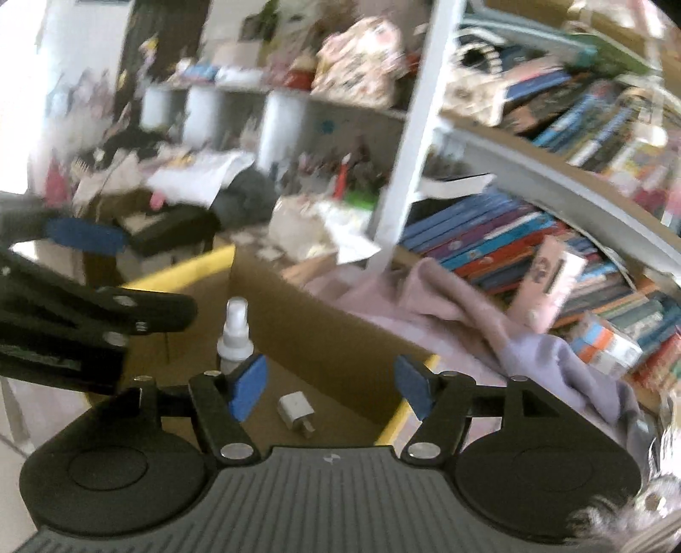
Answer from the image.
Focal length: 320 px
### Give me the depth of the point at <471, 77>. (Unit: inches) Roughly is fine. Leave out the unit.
16

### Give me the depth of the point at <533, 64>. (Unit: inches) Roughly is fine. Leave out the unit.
14

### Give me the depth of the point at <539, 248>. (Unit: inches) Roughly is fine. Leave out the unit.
19

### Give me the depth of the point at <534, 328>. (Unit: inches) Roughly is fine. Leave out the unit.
18

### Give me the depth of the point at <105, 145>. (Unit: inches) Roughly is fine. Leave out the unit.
28

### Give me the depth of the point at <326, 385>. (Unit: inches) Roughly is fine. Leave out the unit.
13

